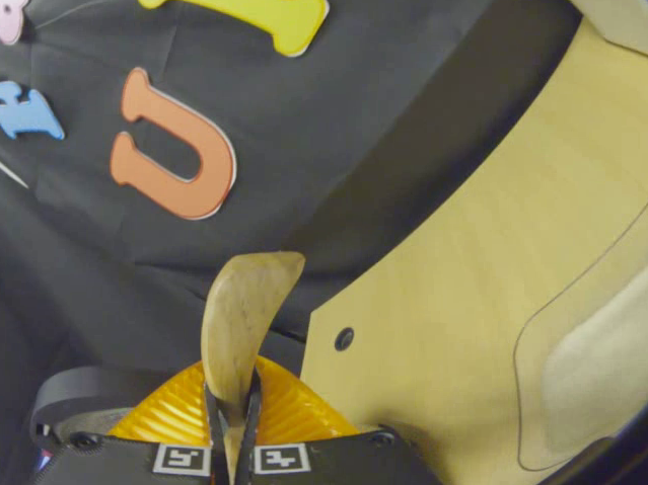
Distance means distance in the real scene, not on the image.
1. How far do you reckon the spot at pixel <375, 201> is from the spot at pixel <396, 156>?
11.0 cm
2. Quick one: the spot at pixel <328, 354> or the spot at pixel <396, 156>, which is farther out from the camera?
the spot at pixel <328, 354>
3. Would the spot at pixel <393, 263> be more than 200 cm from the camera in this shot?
no
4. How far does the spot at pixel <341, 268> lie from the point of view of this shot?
74.0 cm
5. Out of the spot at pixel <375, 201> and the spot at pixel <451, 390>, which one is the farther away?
the spot at pixel <375, 201>
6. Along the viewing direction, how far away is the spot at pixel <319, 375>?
63.5 cm
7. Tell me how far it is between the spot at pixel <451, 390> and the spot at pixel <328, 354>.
36.0 cm
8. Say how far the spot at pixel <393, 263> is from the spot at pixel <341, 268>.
13.7 cm
